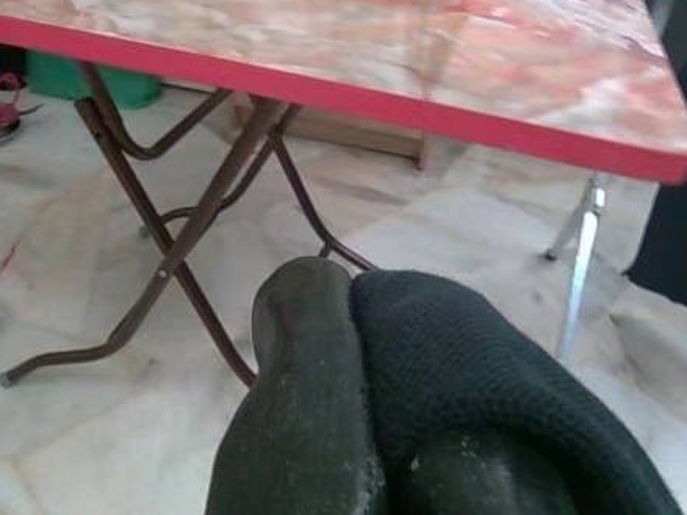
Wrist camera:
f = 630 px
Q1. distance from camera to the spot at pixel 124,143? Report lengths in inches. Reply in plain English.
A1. In camera coordinates, the spot at pixel 124,143 has a depth of 31 in.

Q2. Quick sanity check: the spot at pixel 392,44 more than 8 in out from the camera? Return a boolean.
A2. True

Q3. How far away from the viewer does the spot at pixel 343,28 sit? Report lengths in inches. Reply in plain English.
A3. Seen from the camera, the spot at pixel 343,28 lies at a depth of 15 in.

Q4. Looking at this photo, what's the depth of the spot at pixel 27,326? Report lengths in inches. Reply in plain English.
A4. Seen from the camera, the spot at pixel 27,326 lies at a depth of 45 in.

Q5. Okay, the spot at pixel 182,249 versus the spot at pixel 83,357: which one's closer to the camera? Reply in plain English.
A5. In the depth comparison of the spot at pixel 182,249 and the spot at pixel 83,357, the closer one is the spot at pixel 182,249.

